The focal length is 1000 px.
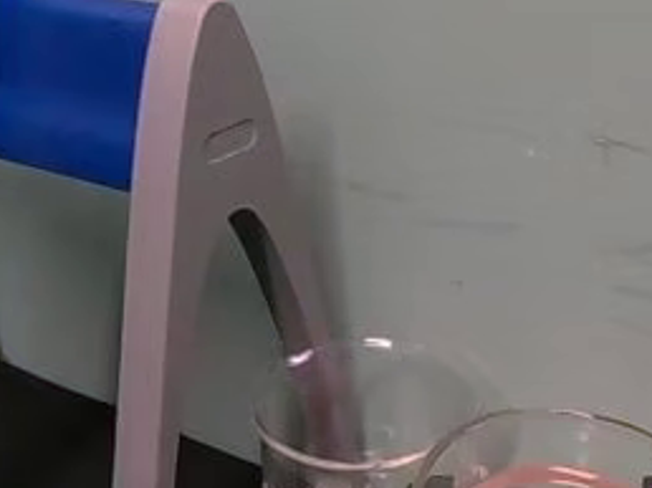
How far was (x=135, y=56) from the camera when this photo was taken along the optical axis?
1.232 feet

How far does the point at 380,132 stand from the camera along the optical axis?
440 millimetres

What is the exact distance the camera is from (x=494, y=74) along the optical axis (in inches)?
15.53

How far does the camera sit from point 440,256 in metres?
0.44

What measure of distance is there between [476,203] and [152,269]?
13.7 centimetres

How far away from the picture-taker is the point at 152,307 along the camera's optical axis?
373 millimetres

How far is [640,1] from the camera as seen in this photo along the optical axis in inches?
13.60

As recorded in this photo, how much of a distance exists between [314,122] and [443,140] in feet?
0.23

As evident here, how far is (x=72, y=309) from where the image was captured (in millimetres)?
629

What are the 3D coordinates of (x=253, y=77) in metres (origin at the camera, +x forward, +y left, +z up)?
(0.378, 0.026, 0.062)

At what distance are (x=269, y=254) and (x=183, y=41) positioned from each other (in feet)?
0.34

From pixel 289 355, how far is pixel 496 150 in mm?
135

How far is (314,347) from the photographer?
44.9 centimetres

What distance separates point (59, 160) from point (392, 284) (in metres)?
0.16

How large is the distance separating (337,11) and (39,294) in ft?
1.00

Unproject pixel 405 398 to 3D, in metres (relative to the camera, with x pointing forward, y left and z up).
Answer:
(0.441, -0.036, -0.067)

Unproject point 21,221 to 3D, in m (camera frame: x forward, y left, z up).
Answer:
(0.627, 0.176, 0.014)

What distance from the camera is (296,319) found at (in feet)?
1.46
